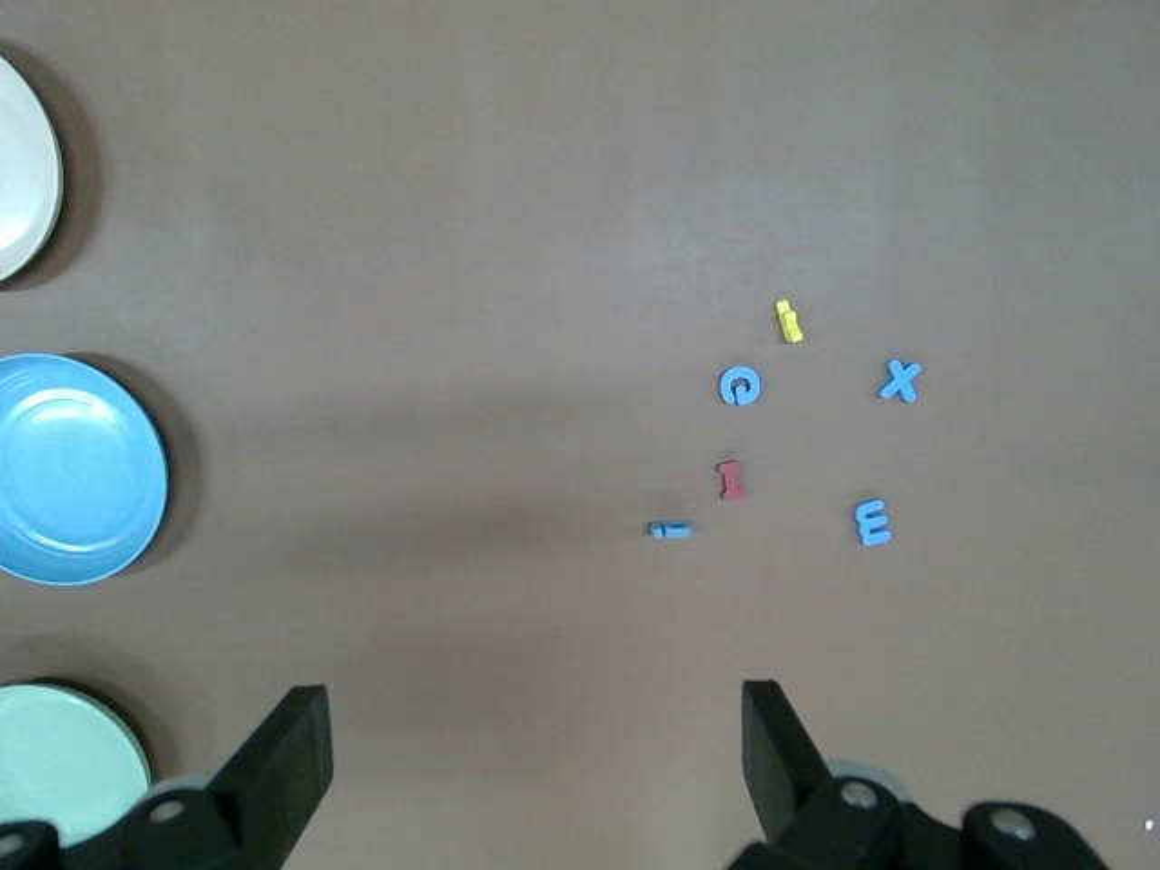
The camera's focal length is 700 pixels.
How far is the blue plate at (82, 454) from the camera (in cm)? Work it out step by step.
True span: about 18.8 cm
Opposite edges: (84, 365), (84, 582)
Span in pixels = 582 - 365 = 217 px
Distance = focal length * true span / span in pixels = 700 * 18.8 / 217 = 60.6 cm
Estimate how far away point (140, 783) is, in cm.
64.0
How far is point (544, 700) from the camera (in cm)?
62.7
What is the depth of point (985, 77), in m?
0.526
